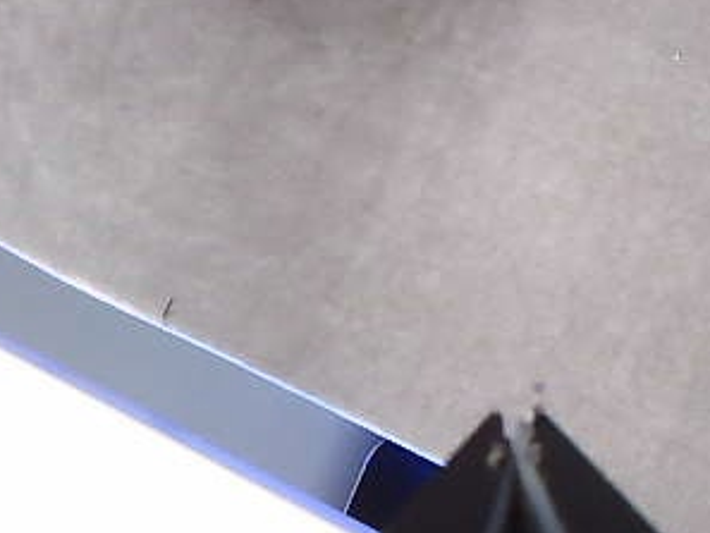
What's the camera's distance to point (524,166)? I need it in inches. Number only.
16.1

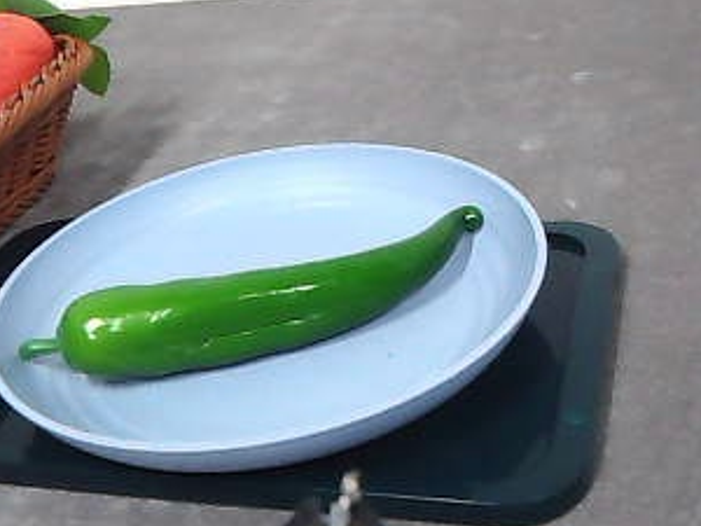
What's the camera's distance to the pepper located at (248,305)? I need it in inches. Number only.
14.0

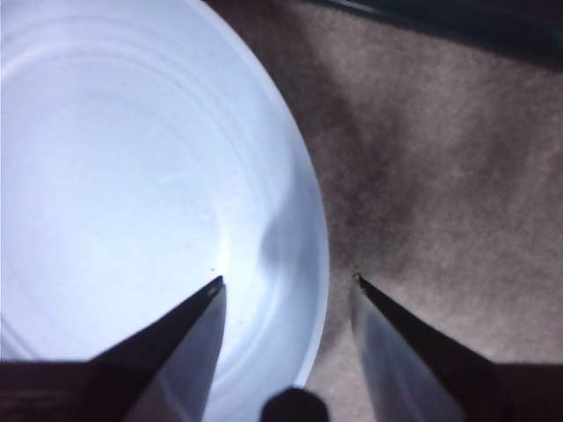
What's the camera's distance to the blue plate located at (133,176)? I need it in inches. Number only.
6.1

